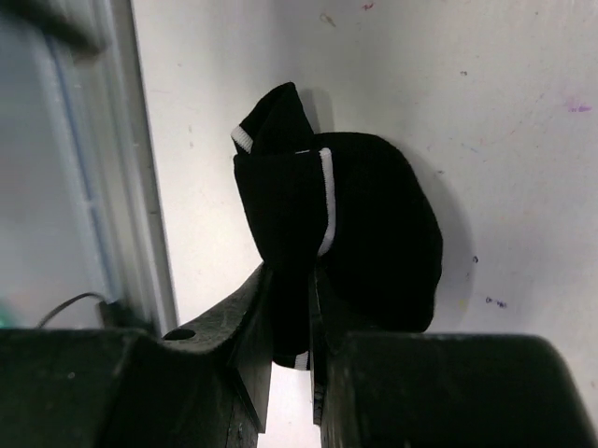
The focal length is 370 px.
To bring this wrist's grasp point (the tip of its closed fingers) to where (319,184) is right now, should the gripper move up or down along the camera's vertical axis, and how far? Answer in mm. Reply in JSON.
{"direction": "up", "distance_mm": 31}

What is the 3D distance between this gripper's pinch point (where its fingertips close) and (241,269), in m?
0.052

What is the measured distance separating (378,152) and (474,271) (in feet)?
0.165

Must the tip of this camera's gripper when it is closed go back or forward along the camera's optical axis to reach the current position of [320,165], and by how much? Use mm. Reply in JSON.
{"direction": "back", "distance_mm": 31}

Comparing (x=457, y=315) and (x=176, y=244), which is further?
(x=176, y=244)

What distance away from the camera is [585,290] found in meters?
0.104

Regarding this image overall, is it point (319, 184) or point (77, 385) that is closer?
point (77, 385)

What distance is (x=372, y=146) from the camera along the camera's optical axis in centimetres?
12.1

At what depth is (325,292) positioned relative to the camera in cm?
10.6

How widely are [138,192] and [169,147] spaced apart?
0.048m

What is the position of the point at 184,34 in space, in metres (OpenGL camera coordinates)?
(-0.053, 0.082, -0.160)

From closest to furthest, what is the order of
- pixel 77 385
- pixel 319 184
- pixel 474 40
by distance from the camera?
1. pixel 77 385
2. pixel 474 40
3. pixel 319 184

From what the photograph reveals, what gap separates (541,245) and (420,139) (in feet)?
0.155

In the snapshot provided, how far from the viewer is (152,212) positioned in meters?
0.229

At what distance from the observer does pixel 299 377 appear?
0.641ft

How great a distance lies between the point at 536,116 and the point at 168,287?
0.747 feet

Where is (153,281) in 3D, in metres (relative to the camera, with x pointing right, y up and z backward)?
(-0.105, -0.041, -0.251)

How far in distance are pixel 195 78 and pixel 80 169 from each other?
14.2 centimetres

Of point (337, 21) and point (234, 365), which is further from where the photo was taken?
point (337, 21)

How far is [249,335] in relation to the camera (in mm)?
77

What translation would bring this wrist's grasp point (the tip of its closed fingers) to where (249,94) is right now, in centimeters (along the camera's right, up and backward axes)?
(-1.8, 7.1, -0.1)

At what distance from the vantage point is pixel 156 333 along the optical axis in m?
0.276

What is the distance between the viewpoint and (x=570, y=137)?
9.4 cm

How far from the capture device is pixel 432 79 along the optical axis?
0.109m

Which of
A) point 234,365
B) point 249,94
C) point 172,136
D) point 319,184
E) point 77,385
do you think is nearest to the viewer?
point 77,385

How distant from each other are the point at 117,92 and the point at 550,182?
20.8 centimetres

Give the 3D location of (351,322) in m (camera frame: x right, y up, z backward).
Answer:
(0.010, -0.023, -0.084)
